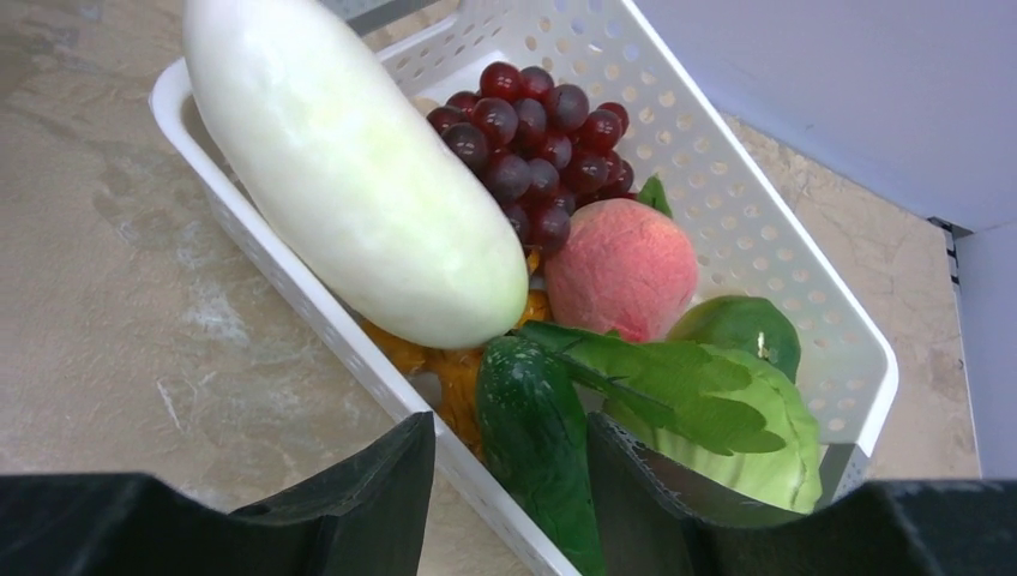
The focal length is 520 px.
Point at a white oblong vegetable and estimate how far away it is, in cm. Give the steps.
Position in the image: (375, 204)
Endpoints: (273, 227), (415, 109)
Span in the image = sqrt((415 - 273)**2 + (227 - 109)**2) = 185 px
Physical span ~ 5.3 cm
Distance = focal length * physical span / span in the image = 520 * 5.3 / 185 = 14.9 cm
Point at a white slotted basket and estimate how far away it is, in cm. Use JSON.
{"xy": [588, 39], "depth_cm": 26.1}
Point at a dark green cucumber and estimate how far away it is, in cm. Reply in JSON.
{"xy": [531, 417], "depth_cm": 15.5}
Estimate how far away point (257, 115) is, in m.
0.13
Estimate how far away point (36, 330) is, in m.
0.19
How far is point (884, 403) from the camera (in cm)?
26.0
